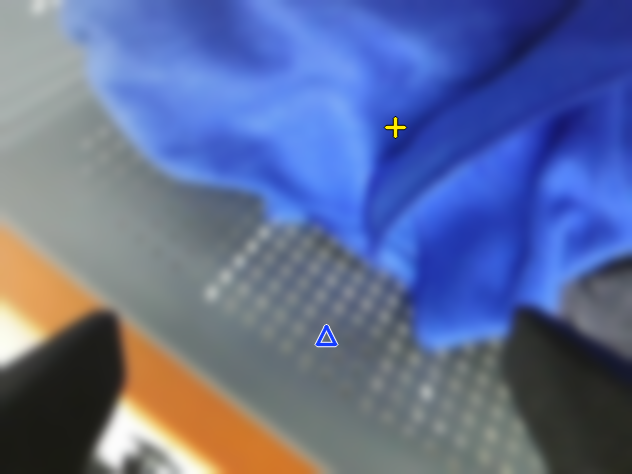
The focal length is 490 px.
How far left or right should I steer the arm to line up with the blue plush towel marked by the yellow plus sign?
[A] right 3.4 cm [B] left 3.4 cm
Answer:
A
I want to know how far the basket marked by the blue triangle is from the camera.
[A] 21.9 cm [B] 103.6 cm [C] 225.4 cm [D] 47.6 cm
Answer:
A
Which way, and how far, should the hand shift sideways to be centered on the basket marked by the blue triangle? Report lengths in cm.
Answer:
right 0.7 cm
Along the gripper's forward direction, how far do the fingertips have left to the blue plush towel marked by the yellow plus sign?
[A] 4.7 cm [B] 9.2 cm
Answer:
B
